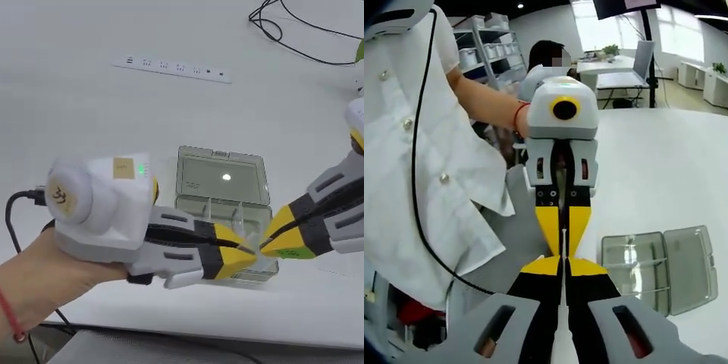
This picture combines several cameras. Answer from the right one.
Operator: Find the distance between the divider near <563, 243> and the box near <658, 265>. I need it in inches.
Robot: 8.7in
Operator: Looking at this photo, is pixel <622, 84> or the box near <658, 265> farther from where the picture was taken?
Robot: pixel <622, 84>
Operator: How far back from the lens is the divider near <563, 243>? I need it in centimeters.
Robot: 13.2cm
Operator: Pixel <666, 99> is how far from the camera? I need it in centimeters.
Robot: 212.4cm
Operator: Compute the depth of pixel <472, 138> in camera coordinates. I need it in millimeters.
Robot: 211mm
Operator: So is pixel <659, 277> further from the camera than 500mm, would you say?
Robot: no
